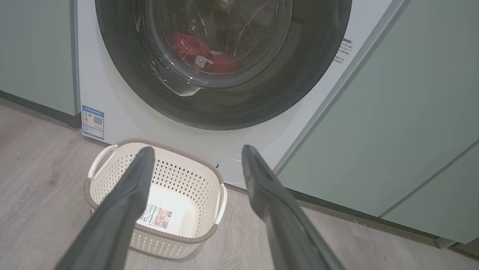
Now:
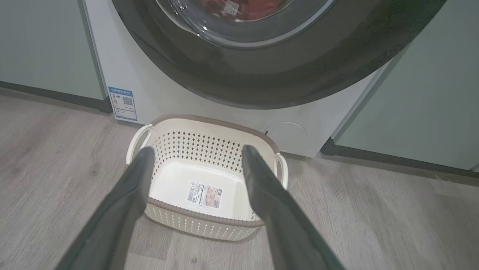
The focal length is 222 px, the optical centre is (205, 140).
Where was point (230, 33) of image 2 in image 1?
[196, 81]
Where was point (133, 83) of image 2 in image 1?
[108, 106]
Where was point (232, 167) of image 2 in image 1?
[185, 193]
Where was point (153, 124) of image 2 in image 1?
[118, 145]
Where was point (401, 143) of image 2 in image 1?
[324, 188]
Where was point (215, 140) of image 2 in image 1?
[173, 166]
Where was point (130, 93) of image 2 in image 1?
[102, 114]
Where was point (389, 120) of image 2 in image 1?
[314, 168]
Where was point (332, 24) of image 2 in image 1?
[270, 91]
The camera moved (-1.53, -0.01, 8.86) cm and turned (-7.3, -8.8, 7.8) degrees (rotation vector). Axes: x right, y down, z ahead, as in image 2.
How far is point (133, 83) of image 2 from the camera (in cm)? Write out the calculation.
In image 1: (108, 106)
Lens distortion: small
Without the rotation = (108, 106) rotated by (7.3, 8.8, -7.8) degrees = (139, 90)
Shift in y = 90 − 83 = 7 px, too small to triangulate
Depth by eye ≈ 57.7 cm
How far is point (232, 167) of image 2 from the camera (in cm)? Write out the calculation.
In image 1: (185, 193)
Lens distortion: small
Without the rotation = (185, 193) rotated by (7.3, 8.8, -7.8) degrees = (224, 164)
Shift in x = 224 − 232 = -8 px, too small to triangulate
Depth by eye ≈ 61.0 cm
